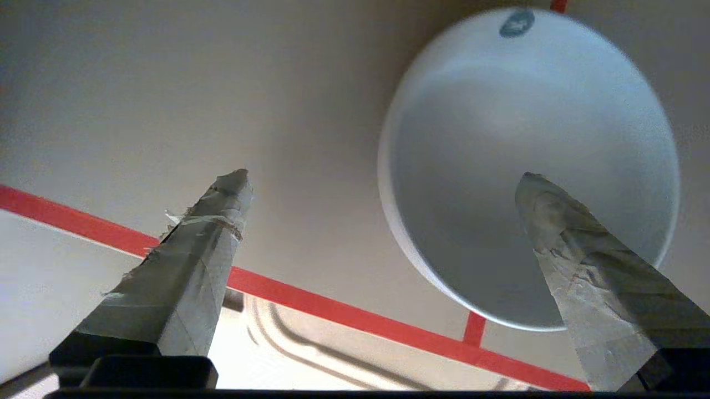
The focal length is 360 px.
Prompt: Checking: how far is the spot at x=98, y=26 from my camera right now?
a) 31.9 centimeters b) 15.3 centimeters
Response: b) 15.3 centimeters

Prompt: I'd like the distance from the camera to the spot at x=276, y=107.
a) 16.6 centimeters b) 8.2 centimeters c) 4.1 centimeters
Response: a) 16.6 centimeters

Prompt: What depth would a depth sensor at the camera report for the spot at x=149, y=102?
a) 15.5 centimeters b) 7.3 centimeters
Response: a) 15.5 centimeters

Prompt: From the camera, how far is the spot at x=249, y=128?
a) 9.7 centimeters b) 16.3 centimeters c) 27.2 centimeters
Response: b) 16.3 centimeters

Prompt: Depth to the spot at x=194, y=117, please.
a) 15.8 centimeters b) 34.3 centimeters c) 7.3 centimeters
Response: a) 15.8 centimeters

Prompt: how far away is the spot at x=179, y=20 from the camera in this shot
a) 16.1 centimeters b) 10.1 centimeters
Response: a) 16.1 centimeters

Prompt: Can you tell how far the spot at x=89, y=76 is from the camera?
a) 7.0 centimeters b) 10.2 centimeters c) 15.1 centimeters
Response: c) 15.1 centimeters

